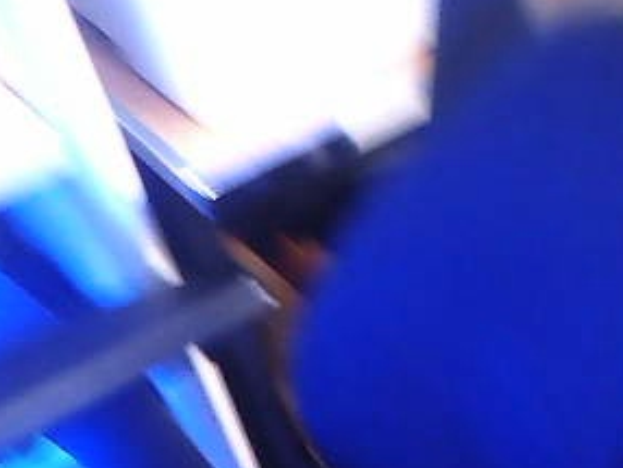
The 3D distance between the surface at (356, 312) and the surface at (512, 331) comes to 10 centimeters.
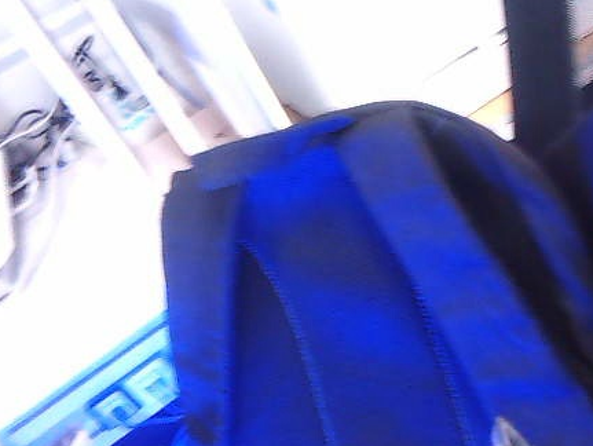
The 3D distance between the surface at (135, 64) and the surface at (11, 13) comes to 11 centimeters.
